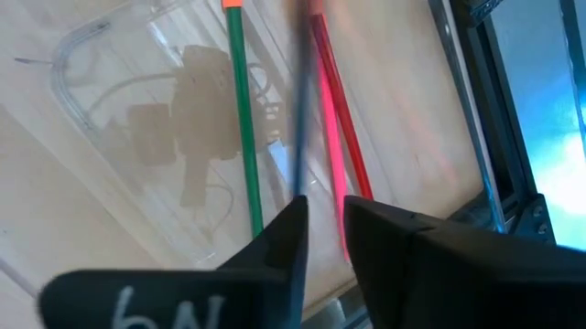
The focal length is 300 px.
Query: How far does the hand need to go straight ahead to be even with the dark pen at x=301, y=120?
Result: approx. 98 millimeters
